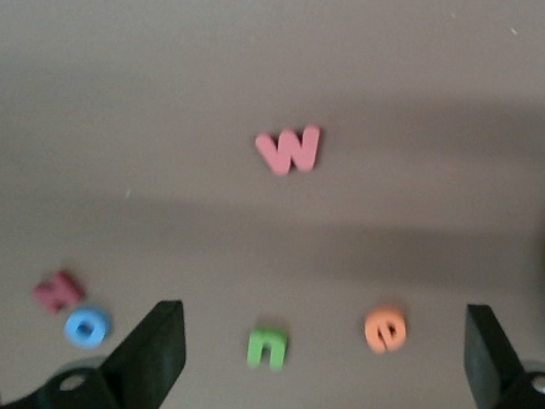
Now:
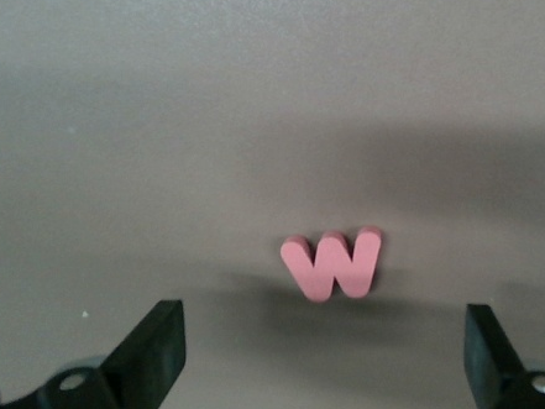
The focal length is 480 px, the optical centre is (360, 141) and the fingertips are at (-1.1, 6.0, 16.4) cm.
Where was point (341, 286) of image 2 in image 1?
[295, 164]
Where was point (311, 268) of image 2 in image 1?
[275, 153]
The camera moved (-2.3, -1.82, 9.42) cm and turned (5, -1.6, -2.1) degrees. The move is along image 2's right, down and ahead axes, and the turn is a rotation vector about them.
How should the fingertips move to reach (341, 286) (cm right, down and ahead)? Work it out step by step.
Same point in image 1: (295, 164)
Lens distortion: small
With the camera's turn undone = (295, 164) rotated by (-5, 1.6, 2.1) degrees = (307, 204)
Shift in y = 204 - 286 = -82 px
Pixels from centre = 204 - 141 = 63 px
Depth = (focal length * move down - pixels from centre * move ahead) / shift = (480 * (-1.82) - 63 * 9.42) / (-82) = (-873.6 - 593.46) / (-82) = -1467.06 / (-82) = 17.9 cm
Right of the camera = (x - centre x) * depth / focal length = (341 - 360) * 17.9 / 480 = -0.7 cm
Down from the camera = (y - centre y) * depth / focal length = (286 - 141) * 17.9 / 480 = 5.4 cm
From the fingertips = (right, down, depth) - fingertips = (-0.7, 5.4, 17.9) - (-1.1, 6.0, 16.4) = (0.4, -0.6, 1.5) cm
Between the fingers? no
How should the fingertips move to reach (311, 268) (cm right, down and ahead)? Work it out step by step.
Same point in image 1: (275, 153)
Lens distortion: small
With the camera's turn undone = (275, 153) rotated by (-5, 1.6, 2.1) degrees = (287, 192)
Shift in y = 192 - 268 = -76 px
Pixels from centre = 192 - 141 = 51 px
Depth = (focal length * move down - pixels from centre * move ahead) / shift = (480 * (-1.82) - 51 * 9.42) / (-76) = (-873.6 - 480.42) / (-76) = -1354.02 / (-76) = 17.8 cm
Right of the camera = (x - centre x) * depth / focal length = (311 - 360) * 17.8 / 480 = -1.8 cm
Down from the camera = (y - centre y) * depth / focal length = (268 - 141) * 17.8 / 480 = 4.7 cm
From the fingertips = (right, down, depth) - fingertips = (-1.8, 4.7, 17.8) - (-1.1, 6.0, 16.4) = (-0.7, -1.3, 1.4) cm
Between the fingers? no
